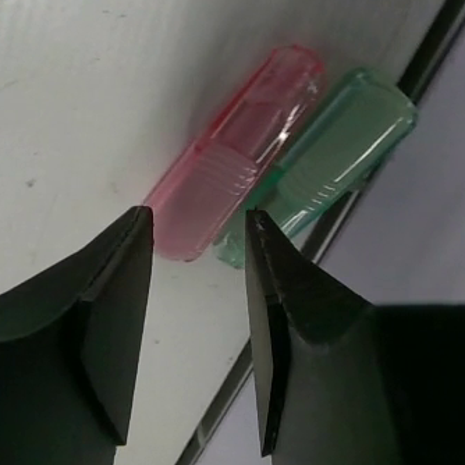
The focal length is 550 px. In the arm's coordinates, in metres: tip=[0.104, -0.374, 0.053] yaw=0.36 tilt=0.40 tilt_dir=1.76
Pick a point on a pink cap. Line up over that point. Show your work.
Pink cap: pixel (222, 164)
Where the gripper would land: (193, 164)
Offset right in the picture ≈ 0.009 m
Offset up in the picture ≈ 0.000 m
Picture right, in the arm's axes = (cos(yaw), sin(yaw)) = (cos(0.36), sin(0.36)) = (0.936, 0.352)
Picture up, in the arm's axes = (-sin(yaw), cos(yaw)) = (-0.352, 0.936)
Move = offset right * picture right + offset up * picture up = 0.009 * (0.936, 0.352) + 0.000 * (-0.352, 0.936) = (0.008, 0.003) m
Goal = tip + move = (0.104, -0.374) + (0.008, 0.003) = (0.112, -0.371) m
Length of the move = sqrt(0.008^2 + 0.003^2) = 0.009 m
Lined up to begin with (within 0.02 m)? 0.009 < 0.02, so yes
